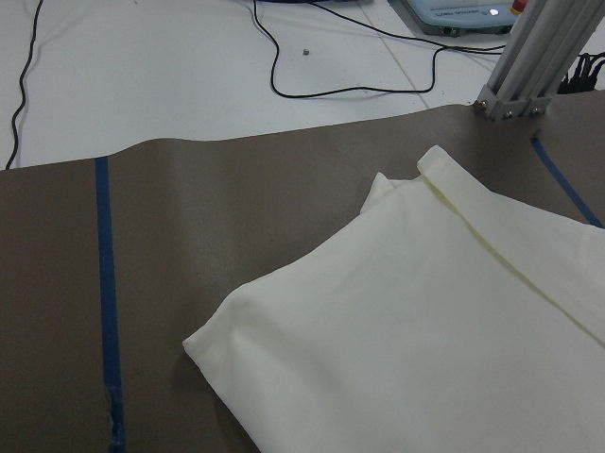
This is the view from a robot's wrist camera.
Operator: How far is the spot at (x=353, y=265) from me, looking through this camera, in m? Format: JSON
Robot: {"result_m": 0.332}
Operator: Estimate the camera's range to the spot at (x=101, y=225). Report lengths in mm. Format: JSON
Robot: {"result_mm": 335}
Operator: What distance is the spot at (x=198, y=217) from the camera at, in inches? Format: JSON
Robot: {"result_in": 13.6}
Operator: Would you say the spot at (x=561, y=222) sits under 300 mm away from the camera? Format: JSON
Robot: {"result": false}
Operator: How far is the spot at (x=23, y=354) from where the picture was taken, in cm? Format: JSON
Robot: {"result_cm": 27.4}
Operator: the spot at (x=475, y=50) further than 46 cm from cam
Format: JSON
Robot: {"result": true}
